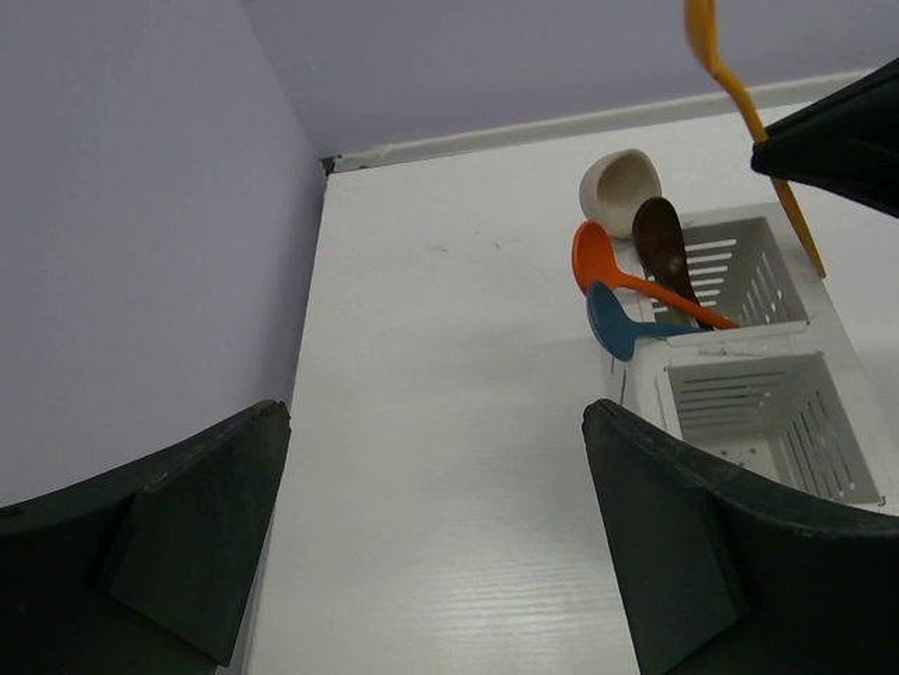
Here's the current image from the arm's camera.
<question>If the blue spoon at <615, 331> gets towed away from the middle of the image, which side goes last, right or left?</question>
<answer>left</answer>
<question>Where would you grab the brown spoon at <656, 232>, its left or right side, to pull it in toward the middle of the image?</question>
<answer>left</answer>
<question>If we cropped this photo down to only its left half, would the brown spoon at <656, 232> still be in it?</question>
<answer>no</answer>
